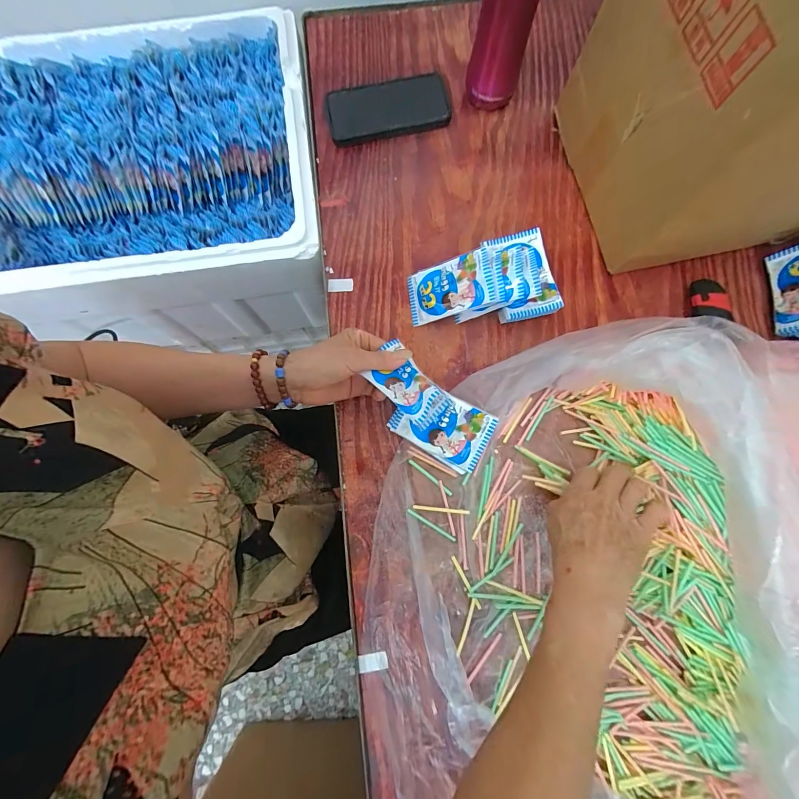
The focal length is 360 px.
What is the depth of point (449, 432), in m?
0.403
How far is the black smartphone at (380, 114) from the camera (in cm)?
49.0
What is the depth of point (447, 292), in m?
0.424
